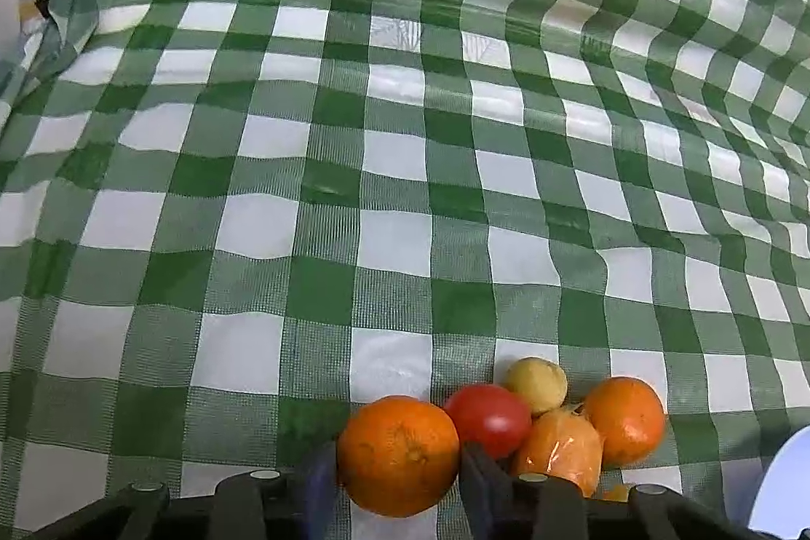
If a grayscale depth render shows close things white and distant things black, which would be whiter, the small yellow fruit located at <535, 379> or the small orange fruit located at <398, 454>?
the small orange fruit
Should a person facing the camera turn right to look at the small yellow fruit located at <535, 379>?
no
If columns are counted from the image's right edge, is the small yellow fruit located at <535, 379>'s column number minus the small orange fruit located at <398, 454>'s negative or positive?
negative
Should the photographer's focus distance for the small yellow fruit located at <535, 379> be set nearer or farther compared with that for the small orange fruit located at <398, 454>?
farther
